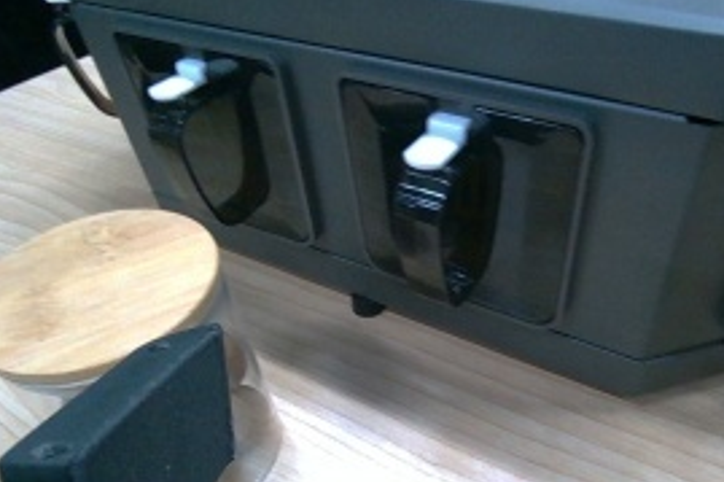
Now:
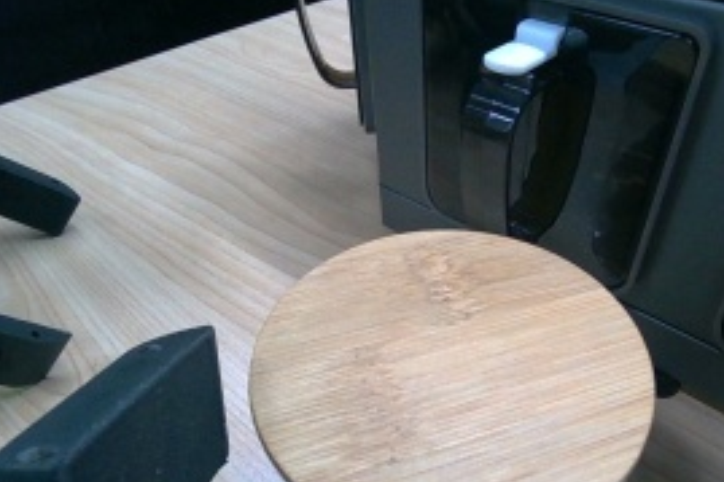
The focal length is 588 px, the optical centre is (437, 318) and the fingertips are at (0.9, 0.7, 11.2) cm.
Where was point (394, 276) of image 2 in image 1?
[71, 242]
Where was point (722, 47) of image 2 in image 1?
[291, 67]
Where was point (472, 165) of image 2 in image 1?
[167, 167]
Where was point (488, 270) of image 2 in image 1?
[134, 231]
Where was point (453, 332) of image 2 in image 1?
[100, 269]
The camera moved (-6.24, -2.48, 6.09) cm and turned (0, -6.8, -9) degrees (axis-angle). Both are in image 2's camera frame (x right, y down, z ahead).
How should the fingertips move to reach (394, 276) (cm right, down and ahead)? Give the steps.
Same point in image 1: (71, 242)
Lens distortion: small
Without the rotation = (71, 242) rotated by (0, 6.8, 9) degrees = (176, 199)
Disparity in x = 176 − 394 = -218 px
Pixels from centre = 176 − 437 = -261 px
Depth = (focal length × move right − pixels from centre × move ahead) / disparity = (588 × (-6.24) − (-261) × 6.09) / (-218) = (-3669.12 − (-1589.49)) / (-218) = -2079.63 / (-218) = 9.5 cm
Right of the camera = (x − centre x) × depth / focal length = (394 − 437) × 9.5 / 588 = -0.7 cm
Down from the camera = (y − centre y) × depth / focal length = (276 − 318) × 9.5 / 588 = -0.7 cm
Offset = (right, down, depth) − fingertips = (-0.7, -0.7, 9.5) − (0.9, 0.7, 11.2) = (-1.6, -1.4, -1.7) cm
If I closed now, would that point be between the fingertips? maybe
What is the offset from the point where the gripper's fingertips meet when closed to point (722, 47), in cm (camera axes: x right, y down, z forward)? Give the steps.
Same point in image 1: (291, 67)
Lens distortion: small
Without the rotation = (291, 67) rotated by (0, 6.8, 9) degrees = (403, 58)
Disparity in x = 403 − 722 = -319 px
Pixels from centre = 403 − 437 = -34 px
Depth = (focal length × move right − pixels from centre × move ahead) / disparity = (588 × (-6.24) − (-34) × 6.09) / (-319) = (-3669.12 − (-207.06)) / (-319) = -3462.06 / (-319) = 10.9 cm
Right of the camera = (x − centre x) × depth / focal length = (722 − 437) × 10.9 / 588 = 5.3 cm
Down from the camera = (y − centre y) × depth / focal length = (47 − 318) × 10.9 / 588 = -5.0 cm
Offset = (right, down, depth) − fingertips = (5.3, -5.0, 10.9) − (0.9, 0.7, 11.2) = (4.4, -5.7, -0.3) cm
If I closed now, would that point be between the fingertips? no
